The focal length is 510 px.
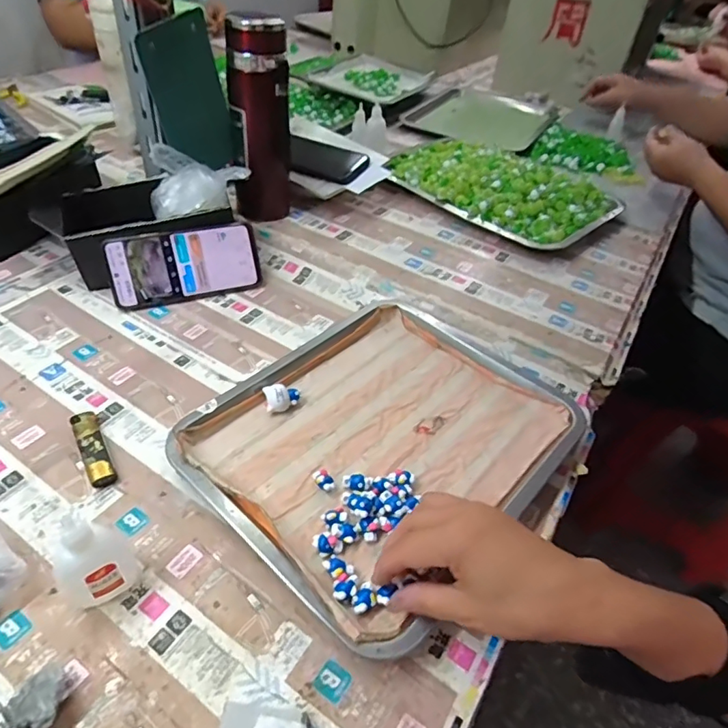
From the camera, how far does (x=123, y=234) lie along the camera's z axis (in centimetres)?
57.0

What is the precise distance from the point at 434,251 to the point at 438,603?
461 millimetres

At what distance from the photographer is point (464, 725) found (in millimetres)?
319

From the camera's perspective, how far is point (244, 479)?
0.427m

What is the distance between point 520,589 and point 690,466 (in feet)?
3.581

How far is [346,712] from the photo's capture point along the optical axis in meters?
0.320

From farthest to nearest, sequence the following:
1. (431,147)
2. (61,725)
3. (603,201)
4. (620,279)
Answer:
(431,147), (603,201), (620,279), (61,725)

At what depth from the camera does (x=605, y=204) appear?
747 millimetres

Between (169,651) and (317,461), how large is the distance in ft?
0.577

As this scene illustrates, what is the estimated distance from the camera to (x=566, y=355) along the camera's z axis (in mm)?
537

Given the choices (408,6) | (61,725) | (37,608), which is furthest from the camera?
(408,6)

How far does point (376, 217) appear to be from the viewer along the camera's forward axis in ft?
2.398

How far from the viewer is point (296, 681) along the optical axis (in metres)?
0.329

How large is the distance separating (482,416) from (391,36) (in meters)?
1.133

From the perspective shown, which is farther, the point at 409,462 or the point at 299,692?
the point at 409,462

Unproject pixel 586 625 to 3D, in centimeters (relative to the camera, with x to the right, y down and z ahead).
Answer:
(12.3, 14.4, 28.3)

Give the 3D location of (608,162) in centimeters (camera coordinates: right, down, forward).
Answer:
(41.2, -33.9, 86.7)

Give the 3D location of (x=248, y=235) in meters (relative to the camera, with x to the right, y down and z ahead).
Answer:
(-0.135, -0.150, 0.604)

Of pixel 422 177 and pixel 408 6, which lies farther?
pixel 408 6

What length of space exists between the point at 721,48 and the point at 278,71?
1.144 m

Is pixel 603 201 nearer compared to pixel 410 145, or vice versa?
pixel 603 201

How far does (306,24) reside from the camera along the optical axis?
1.405 meters

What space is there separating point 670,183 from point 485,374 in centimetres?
51.6
